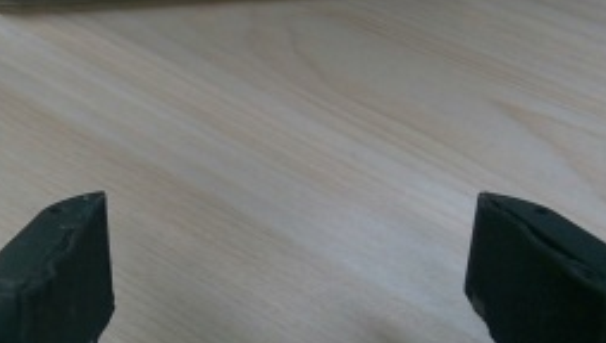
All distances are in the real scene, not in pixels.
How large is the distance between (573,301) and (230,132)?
9.8 cm

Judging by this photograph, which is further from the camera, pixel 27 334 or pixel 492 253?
pixel 492 253

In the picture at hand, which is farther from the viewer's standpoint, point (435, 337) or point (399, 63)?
point (399, 63)

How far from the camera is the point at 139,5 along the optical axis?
17.0 centimetres

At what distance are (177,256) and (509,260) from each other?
0.076 metres

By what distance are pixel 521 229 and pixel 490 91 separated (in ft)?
0.297

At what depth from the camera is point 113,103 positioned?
148 mm

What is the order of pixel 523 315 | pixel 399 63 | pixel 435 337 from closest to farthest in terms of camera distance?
pixel 523 315
pixel 435 337
pixel 399 63

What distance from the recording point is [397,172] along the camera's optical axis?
14.5 centimetres

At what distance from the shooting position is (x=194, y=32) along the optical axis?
0.165 meters

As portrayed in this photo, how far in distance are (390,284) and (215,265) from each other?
42 mm

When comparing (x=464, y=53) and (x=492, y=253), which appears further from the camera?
(x=464, y=53)

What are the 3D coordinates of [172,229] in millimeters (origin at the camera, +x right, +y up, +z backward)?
(-33, -15, -129)

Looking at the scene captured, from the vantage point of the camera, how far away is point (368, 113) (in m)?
0.155

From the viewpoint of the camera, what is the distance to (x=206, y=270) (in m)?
0.124

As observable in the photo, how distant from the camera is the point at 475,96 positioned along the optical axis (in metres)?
0.162

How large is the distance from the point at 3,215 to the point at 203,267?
54 mm

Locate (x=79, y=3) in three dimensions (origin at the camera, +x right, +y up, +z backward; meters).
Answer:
(-0.075, 0.056, -0.167)

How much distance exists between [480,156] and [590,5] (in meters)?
0.079

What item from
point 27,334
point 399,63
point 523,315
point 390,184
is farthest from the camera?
point 399,63

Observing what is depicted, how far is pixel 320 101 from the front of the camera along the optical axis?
0.155m

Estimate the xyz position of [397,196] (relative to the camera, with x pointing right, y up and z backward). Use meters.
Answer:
(0.024, -0.007, -0.141)

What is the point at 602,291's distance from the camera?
0.221 ft
